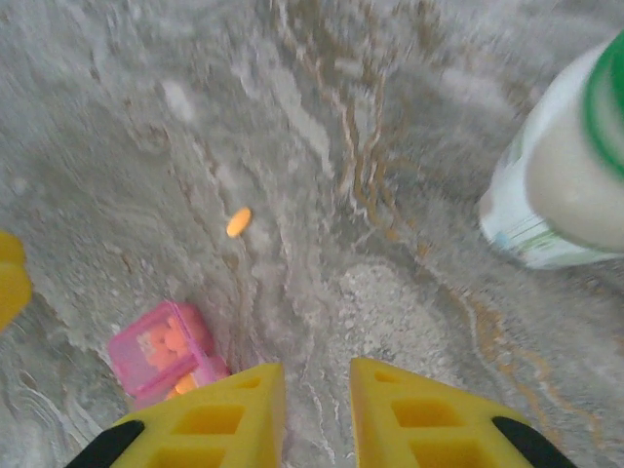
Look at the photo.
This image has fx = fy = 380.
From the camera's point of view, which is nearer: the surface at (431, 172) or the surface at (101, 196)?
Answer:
Going with the surface at (431, 172).
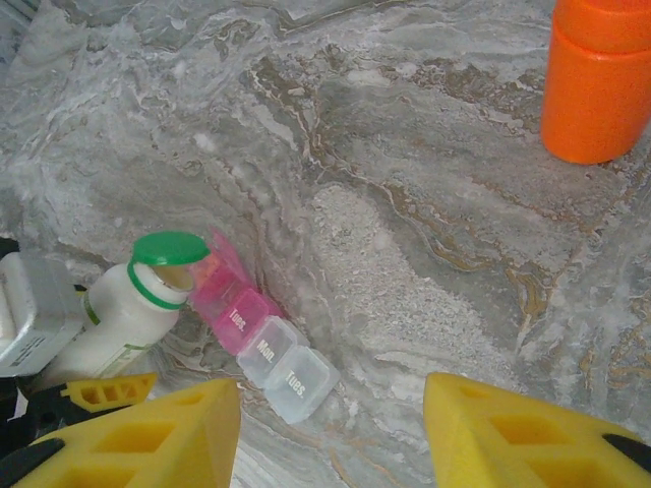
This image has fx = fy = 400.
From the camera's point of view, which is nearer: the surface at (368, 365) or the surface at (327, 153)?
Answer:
Going with the surface at (368, 365).
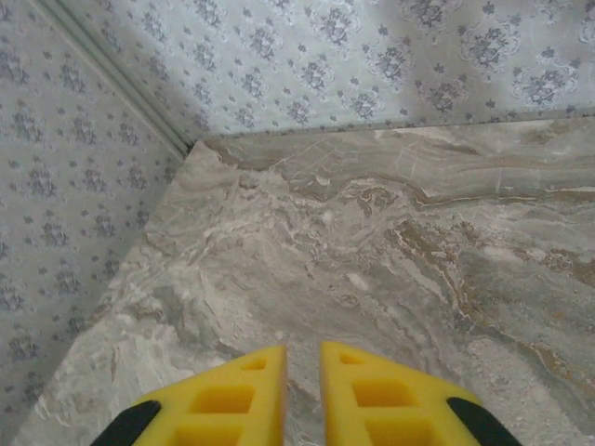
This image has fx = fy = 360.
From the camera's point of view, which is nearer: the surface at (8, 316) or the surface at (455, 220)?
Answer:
Going with the surface at (455, 220).
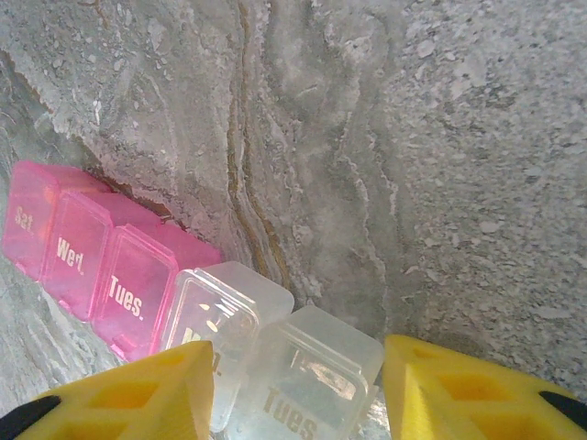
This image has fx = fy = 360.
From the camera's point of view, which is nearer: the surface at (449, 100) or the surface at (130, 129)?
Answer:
Going with the surface at (449, 100).
